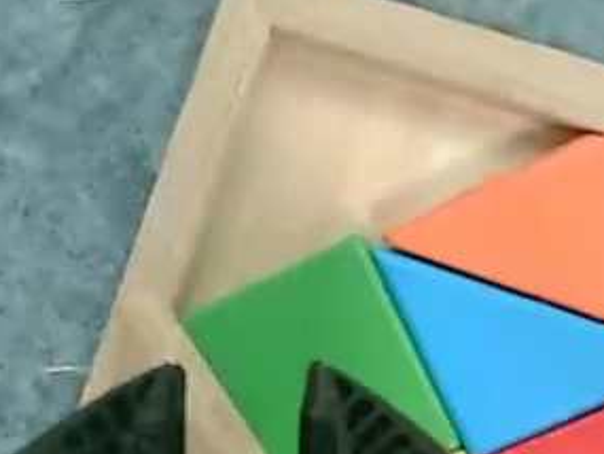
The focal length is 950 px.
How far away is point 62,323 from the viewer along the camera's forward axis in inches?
6.62

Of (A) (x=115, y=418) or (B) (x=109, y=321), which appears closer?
(A) (x=115, y=418)

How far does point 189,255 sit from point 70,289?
0.027 meters

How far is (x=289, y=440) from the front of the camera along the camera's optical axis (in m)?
0.149

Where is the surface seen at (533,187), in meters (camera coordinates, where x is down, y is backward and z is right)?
(-0.006, -0.143, 0.034)

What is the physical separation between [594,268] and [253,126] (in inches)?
2.30

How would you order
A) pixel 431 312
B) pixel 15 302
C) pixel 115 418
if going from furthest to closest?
pixel 15 302 > pixel 431 312 > pixel 115 418

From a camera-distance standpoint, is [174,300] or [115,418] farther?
[174,300]

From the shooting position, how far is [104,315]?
0.167 m

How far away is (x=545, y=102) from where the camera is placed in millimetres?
145

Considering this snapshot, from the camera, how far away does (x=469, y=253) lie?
14.4 cm

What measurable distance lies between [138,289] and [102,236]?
16 millimetres

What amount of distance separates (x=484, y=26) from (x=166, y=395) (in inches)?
3.13

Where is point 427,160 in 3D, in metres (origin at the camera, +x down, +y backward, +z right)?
(-0.011, -0.154, 0.020)

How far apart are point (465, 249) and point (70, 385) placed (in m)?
0.073

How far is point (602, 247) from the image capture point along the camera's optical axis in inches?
5.53

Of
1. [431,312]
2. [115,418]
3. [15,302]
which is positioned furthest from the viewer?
[15,302]

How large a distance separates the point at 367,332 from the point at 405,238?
1.5cm

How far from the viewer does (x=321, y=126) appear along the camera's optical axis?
0.158 meters

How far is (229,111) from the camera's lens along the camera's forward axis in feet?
0.509

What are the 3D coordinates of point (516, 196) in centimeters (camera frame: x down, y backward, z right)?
(-0.5, -14.4, 3.2)

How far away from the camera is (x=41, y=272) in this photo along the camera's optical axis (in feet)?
0.556
